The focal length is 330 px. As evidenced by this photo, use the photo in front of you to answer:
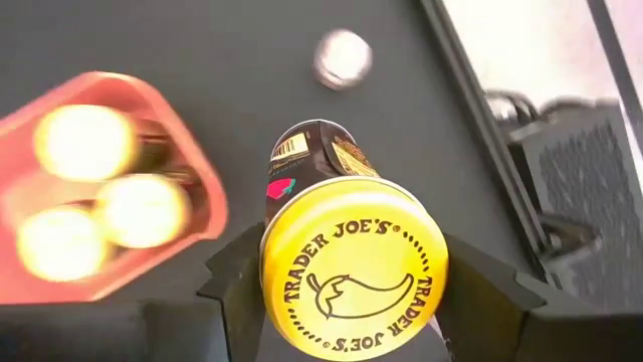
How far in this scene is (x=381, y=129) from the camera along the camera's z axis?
1.126 feet

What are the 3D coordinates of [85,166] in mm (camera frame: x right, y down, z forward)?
(-150, -10, 205)

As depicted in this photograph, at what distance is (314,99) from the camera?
1.085 ft

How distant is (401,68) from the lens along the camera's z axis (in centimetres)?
33.9

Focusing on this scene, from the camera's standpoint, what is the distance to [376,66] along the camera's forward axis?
1.099 feet

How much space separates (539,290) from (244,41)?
1.049 feet

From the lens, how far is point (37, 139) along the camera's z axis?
259 millimetres

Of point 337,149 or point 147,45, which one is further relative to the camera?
point 147,45

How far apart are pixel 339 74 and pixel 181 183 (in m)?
0.16

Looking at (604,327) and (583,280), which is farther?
(583,280)

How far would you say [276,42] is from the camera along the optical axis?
319 mm

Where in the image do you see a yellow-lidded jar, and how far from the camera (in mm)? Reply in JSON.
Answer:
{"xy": [351, 266], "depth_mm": 80}

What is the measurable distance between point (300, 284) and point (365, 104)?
0.28 m

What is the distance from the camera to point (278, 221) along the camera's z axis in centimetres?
8.1

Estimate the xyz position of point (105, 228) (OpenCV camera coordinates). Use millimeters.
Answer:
(-145, 31, 216)

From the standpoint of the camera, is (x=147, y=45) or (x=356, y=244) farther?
(x=147, y=45)

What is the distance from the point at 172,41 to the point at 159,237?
0.19 m

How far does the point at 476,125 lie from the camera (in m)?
0.35
